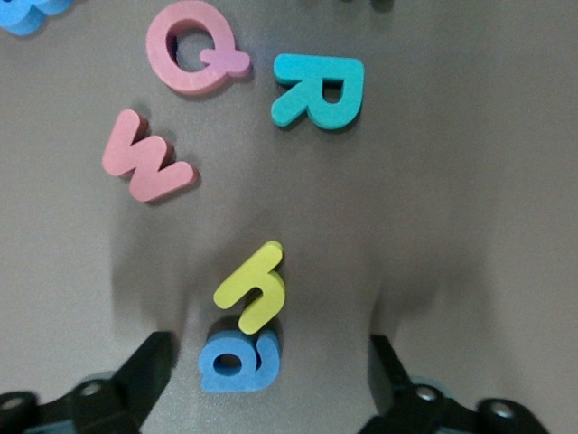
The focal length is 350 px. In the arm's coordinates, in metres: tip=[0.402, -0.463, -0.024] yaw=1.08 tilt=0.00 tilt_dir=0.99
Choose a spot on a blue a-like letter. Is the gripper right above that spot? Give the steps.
Blue a-like letter: at (240, 360)
Spot straight below the gripper: (269, 353)
Gap right in the picture ≈ -0.010 m
Gap up in the picture ≈ 0.005 m
Picture right, in the arm's axes = (cos(yaw), sin(yaw)) = (cos(1.08), sin(1.08)) = (0.471, 0.882)
Picture up, in the arm's axes = (-sin(yaw), cos(yaw)) = (-0.882, 0.471)
Move = gap right × picture right + gap up × picture up = -0.010 × (0.471, 0.882) + 0.005 × (-0.882, 0.471) = (-0.009, -0.006) m
Goal = tip + move = (0.402, -0.463) + (-0.009, -0.006) = (0.393, -0.469) m
Distance to move = √((-0.009)² + (-0.006)²) = 0.011 m
Lined up (within 0.02 m)? 0.011 < 0.02, so yes
